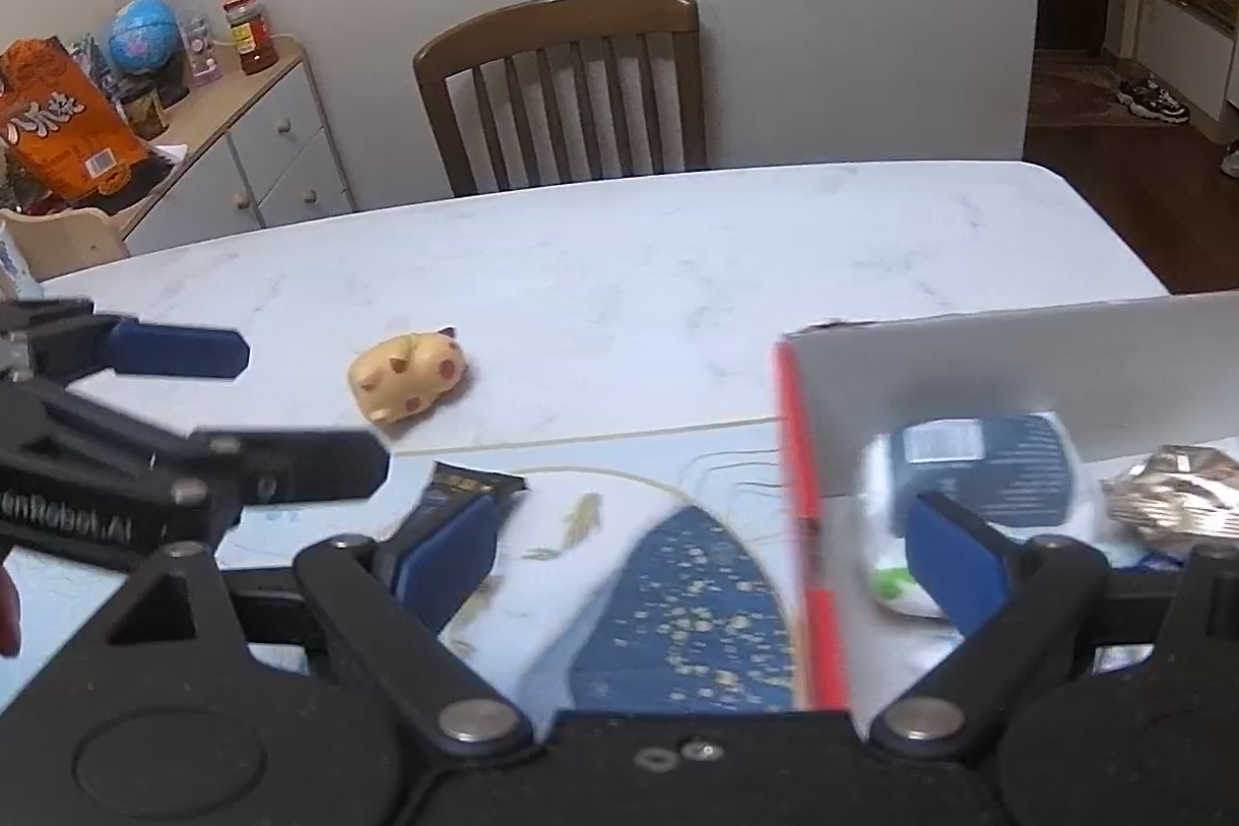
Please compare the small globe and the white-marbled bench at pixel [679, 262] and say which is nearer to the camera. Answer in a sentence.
Of the white-marbled bench and the small globe, the one nearer the lens is the white-marbled bench.
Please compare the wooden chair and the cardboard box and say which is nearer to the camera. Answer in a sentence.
Of the cardboard box and the wooden chair, the one nearer the lens is the cardboard box.
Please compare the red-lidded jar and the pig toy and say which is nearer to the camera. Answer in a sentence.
Of the pig toy and the red-lidded jar, the one nearer the lens is the pig toy.
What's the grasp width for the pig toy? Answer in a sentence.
The real-world width of the pig toy is close to 5.2 centimeters.
